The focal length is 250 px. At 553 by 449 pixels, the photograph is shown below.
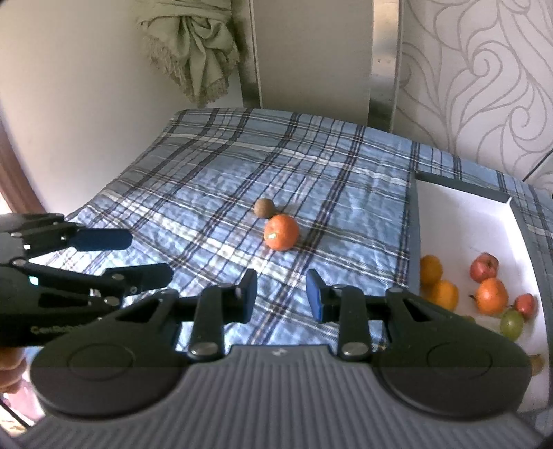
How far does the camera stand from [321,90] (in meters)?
0.55

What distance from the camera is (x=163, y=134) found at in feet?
1.84

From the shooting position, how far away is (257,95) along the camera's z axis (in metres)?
0.63

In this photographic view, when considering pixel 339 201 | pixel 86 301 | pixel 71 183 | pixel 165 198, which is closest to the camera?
pixel 86 301

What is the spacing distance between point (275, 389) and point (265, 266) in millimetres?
228

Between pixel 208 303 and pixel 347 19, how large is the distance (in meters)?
0.56

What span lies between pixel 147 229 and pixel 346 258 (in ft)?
0.86

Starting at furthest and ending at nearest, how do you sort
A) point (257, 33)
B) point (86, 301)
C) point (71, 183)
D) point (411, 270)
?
point (257, 33), point (71, 183), point (411, 270), point (86, 301)

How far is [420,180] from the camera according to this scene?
0.32 m

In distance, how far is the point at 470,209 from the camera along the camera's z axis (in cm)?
29.6

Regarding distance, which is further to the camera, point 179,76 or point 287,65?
point 287,65

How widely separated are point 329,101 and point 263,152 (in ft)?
0.77

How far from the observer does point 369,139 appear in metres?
0.43

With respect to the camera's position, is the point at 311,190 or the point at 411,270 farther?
the point at 311,190

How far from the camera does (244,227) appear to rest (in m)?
0.31

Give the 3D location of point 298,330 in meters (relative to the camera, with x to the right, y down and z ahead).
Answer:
(0.016, 0.103, 0.208)

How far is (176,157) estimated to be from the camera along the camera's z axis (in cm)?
45.9

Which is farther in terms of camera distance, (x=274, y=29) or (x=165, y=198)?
(x=274, y=29)

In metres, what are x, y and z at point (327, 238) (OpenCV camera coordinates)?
(0.055, 0.030, 0.292)

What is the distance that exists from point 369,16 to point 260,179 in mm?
401

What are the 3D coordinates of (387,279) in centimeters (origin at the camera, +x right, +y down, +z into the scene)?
(11.0, 7.0, 24.3)

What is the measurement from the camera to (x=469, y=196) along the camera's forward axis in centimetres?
29.6

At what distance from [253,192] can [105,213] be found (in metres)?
0.25
